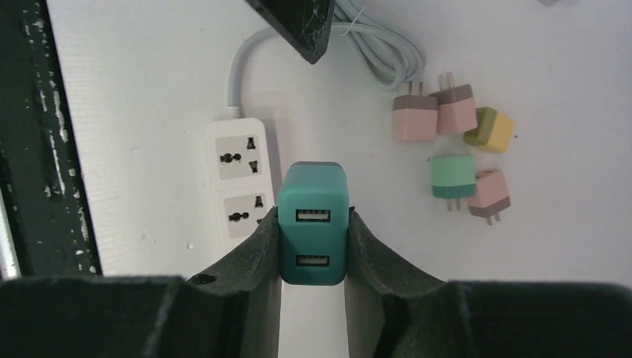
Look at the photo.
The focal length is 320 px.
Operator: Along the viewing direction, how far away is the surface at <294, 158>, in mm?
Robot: 310 mm, roughly.
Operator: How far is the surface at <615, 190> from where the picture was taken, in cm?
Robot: Roughly 46.5 cm from the viewpoint.
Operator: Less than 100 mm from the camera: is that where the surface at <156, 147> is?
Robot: nope
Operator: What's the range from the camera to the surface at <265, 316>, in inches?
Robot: Estimated at 3.0 in.
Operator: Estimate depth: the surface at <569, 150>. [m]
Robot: It's roughly 0.428 m from the lens.
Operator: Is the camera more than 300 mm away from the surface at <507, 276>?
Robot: yep
